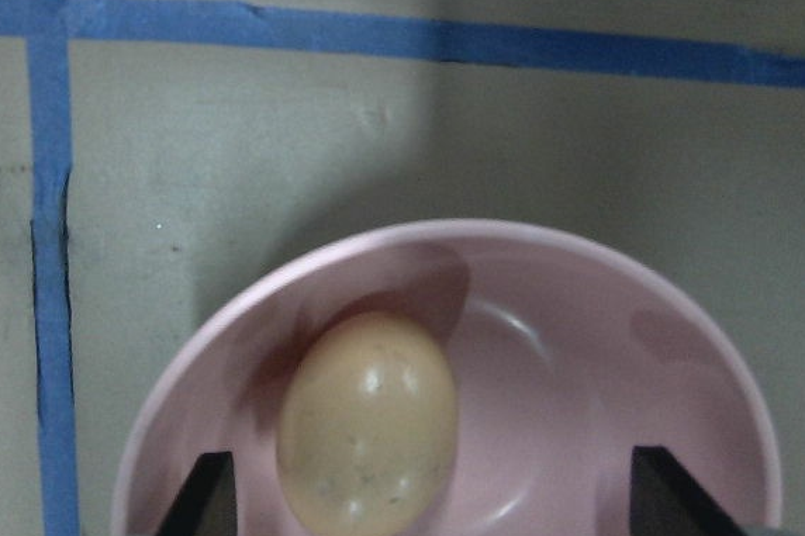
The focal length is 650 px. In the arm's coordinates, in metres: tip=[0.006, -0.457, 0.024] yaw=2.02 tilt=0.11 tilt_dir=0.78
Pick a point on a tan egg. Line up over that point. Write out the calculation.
Tan egg: at (366, 425)
Going straight down, the gripper lands at: (427, 465)
Error right in the image ~ -0.015 m
Error up in the image ~ 0.017 m
Image right, in the arm's axes = (cos(yaw), sin(yaw)) = (cos(2.02), sin(2.02)) = (-0.434, 0.901)
Image up, in the arm's axes = (-sin(yaw), cos(yaw)) = (-0.901, -0.434)
Move = error right * image right + error up * image up = -0.015 * (-0.434, 0.901) + 0.017 * (-0.901, -0.434) = (-0.009, -0.021) m
Goal = tip + move = (0.006, -0.457) + (-0.009, -0.021) = (-0.003, -0.478) m
Length of the move = sqrt((-0.009)**2 + (-0.021)**2) = 0.023 m
Lined up before moving (within 0.02 m)? 0.023 >= 0.02, so no
